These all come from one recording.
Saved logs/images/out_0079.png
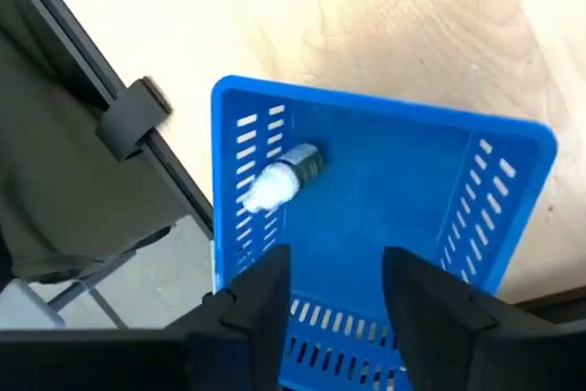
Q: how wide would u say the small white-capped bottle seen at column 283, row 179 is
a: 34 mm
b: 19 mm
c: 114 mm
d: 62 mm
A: b: 19 mm
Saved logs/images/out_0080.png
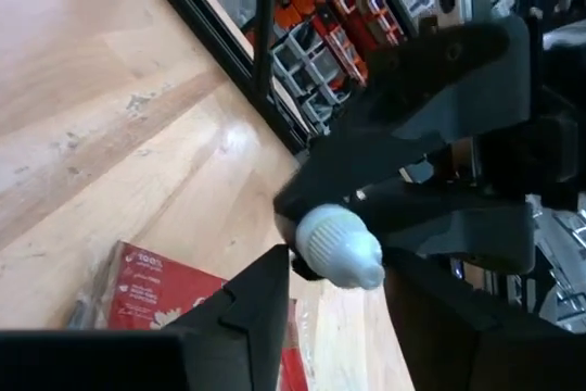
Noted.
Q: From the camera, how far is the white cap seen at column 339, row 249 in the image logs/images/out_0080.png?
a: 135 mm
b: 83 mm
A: b: 83 mm
